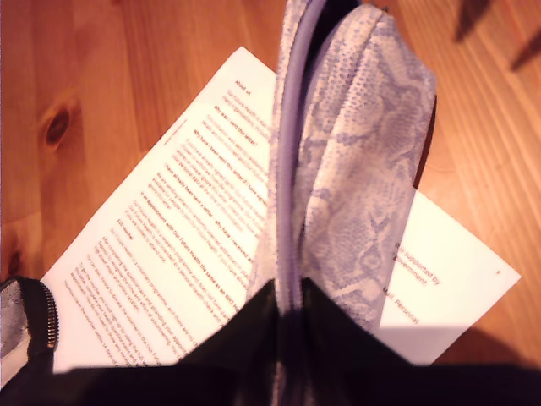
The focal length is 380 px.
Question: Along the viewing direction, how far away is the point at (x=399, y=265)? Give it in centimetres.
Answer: 20

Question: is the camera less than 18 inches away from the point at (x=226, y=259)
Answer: Yes.

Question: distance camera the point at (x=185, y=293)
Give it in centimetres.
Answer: 24

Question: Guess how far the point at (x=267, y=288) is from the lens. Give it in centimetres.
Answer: 12

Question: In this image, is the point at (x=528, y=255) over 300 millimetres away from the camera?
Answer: No.

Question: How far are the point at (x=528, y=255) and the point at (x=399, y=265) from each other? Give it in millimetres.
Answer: 58

